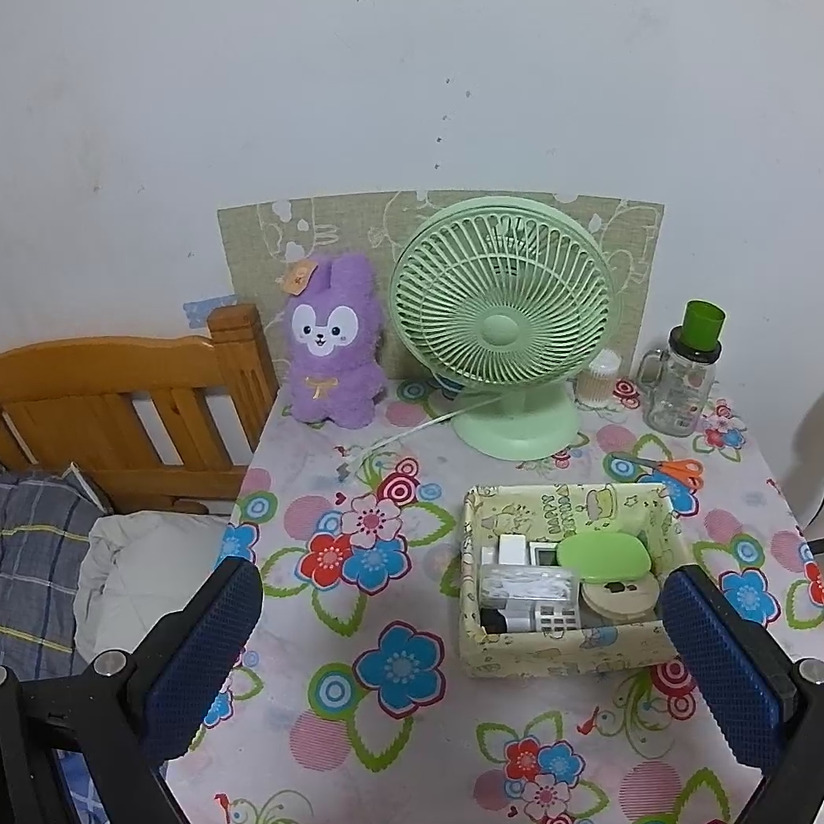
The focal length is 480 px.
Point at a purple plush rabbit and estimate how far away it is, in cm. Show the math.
Pixel: (337, 375)
Opposite edges: (329, 259), (339, 426)
Size in the image = sqrt((339 - 329)^2 + (426 - 259)^2) = 167 px
Actual size ≈ 22.3 cm
Depth = focal length * actual size / size in the image = 480 * 22.3 / 167 = 64.1 cm
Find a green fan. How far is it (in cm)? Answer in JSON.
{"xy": [498, 297], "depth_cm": 40.6}
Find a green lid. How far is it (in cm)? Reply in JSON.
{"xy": [703, 319], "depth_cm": 51.6}
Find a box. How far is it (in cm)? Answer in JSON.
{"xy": [546, 510], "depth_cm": 45.0}
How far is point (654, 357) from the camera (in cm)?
60.9
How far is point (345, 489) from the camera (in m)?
0.562
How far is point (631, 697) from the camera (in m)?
0.369
